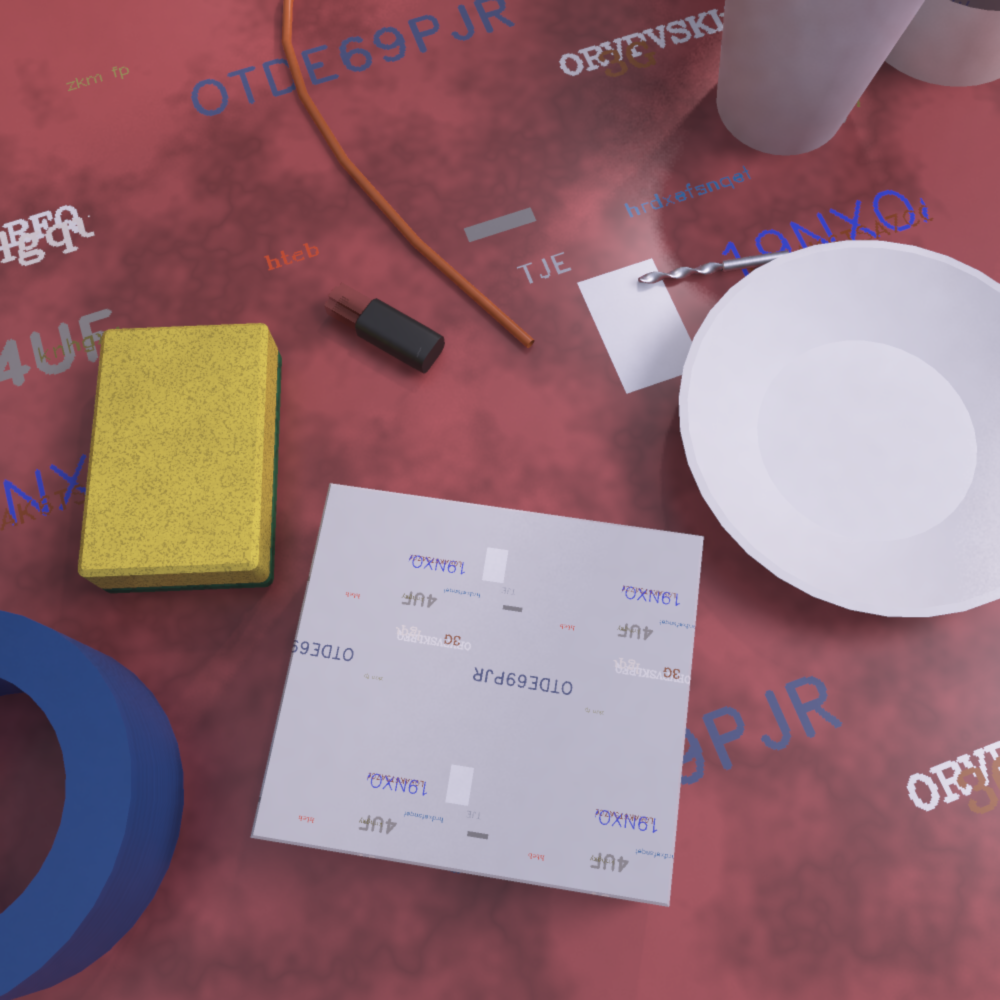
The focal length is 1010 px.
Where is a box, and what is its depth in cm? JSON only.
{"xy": [488, 694], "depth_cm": 29.6}
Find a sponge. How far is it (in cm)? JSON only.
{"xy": [183, 460], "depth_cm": 34.1}
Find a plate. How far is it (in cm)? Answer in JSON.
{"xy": [855, 425], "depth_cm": 36.5}
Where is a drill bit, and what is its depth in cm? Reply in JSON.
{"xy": [714, 267], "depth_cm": 38.8}
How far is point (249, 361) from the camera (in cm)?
35.3
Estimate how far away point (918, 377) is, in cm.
37.1
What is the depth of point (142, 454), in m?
0.34
